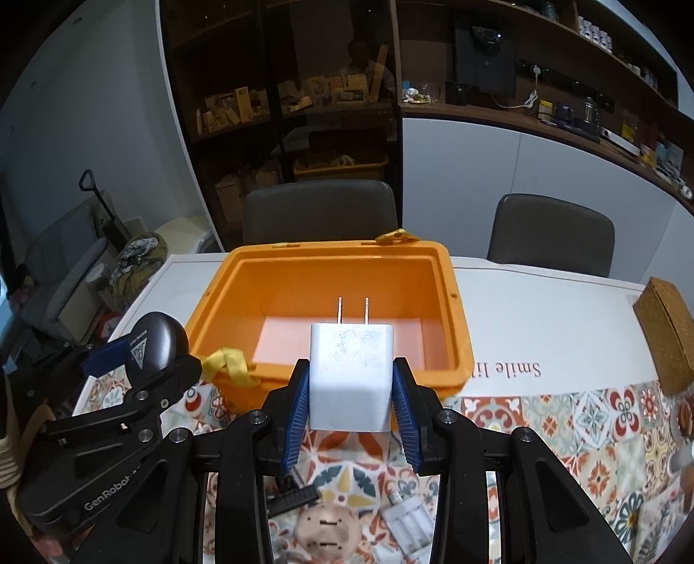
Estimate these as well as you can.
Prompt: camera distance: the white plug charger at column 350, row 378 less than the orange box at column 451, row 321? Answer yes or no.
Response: yes

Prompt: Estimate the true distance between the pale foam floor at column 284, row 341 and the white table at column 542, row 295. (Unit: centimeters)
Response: About 48.9 cm, straight-line.

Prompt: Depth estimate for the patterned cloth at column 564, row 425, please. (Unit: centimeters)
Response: Somewhere near 26.1 cm.

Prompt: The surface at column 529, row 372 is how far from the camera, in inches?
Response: About 13.1 in from the camera.

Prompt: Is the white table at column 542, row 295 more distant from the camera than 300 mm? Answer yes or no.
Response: yes

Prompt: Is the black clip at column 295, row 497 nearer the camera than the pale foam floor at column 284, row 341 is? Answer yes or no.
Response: yes

